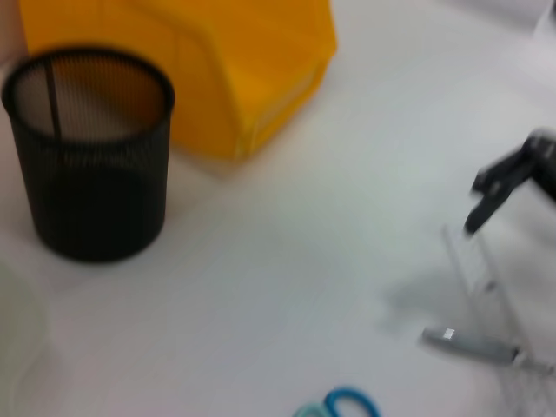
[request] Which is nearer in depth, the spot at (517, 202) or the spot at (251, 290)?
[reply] the spot at (251, 290)
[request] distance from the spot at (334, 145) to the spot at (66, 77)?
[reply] about 22.3cm
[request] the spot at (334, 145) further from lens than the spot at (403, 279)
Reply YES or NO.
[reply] YES
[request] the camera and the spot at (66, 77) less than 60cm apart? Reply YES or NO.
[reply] YES
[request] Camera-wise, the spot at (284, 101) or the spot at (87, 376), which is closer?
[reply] the spot at (87, 376)
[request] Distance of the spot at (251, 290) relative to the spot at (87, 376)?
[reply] about 10.6cm
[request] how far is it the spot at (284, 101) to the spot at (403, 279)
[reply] about 15.3cm
